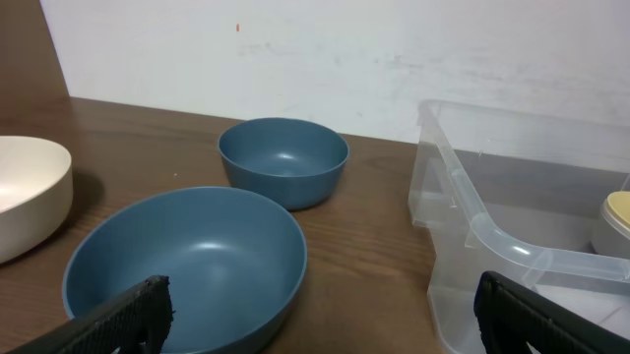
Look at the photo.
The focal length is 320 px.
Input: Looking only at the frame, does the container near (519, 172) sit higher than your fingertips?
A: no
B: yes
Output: B
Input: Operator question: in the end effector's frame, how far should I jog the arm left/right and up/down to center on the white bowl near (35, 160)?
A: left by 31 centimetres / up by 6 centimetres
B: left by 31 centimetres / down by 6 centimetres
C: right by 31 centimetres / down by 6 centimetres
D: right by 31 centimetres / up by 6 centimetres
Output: B
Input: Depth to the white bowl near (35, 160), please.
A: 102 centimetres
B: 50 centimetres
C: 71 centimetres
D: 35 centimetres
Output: D
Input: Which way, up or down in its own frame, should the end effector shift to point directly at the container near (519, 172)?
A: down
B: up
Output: A
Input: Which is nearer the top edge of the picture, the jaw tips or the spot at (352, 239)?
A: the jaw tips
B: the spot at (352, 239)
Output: B
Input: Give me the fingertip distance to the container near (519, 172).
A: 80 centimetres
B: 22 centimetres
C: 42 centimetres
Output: C
